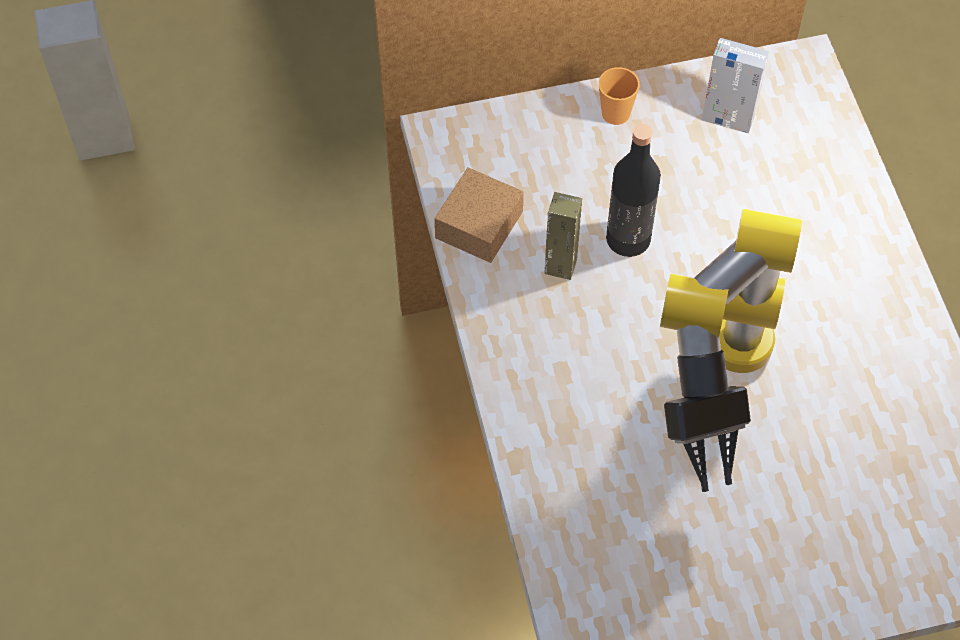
> Not the length, the width: how wide is the box at 734,85? Answer in metres.
0.09
> In this picture, how far from the camera is the bottle? Answer in metres.
2.70
> Tell me how wide the bottle is. Answer in metres.
0.07
